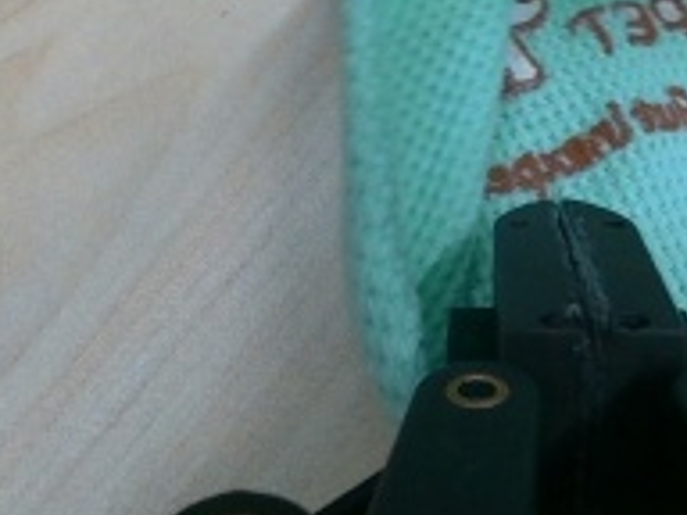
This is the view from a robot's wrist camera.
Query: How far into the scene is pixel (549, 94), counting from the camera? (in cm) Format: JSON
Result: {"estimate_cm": 10.2}
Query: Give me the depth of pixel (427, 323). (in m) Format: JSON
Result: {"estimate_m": 0.094}
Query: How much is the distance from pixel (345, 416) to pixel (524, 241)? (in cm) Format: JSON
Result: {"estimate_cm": 3.8}
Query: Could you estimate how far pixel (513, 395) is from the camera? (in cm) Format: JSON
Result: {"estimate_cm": 6.9}
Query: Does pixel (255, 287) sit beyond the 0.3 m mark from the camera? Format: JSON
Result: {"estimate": false}
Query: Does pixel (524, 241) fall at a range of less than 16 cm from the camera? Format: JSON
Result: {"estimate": true}
